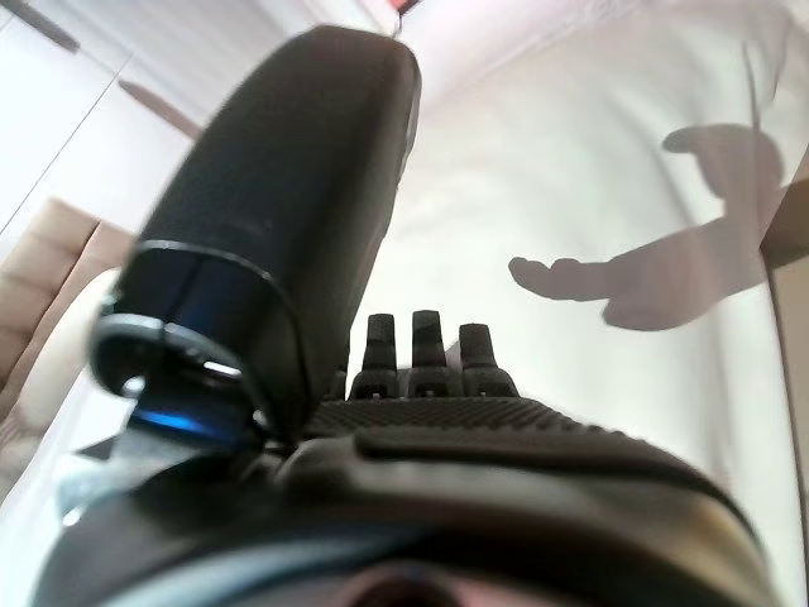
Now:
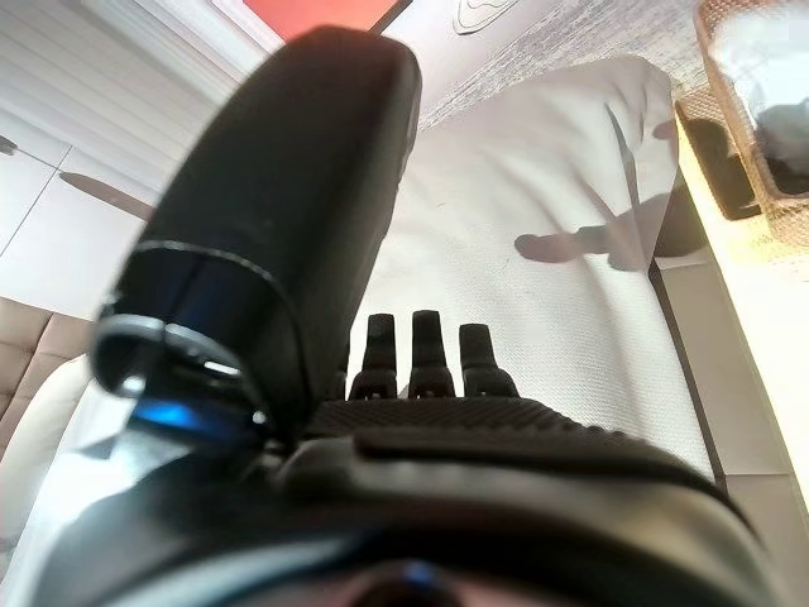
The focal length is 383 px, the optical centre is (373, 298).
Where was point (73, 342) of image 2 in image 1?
[116, 251]
